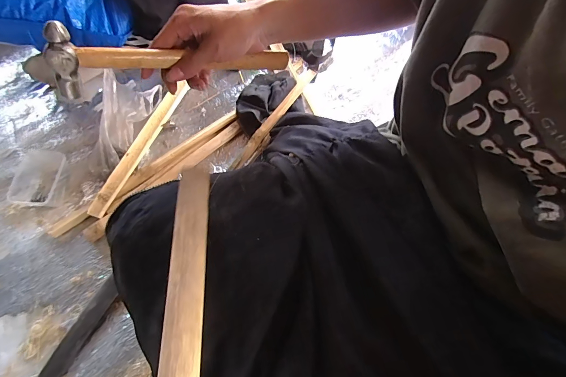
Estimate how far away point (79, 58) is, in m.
0.349
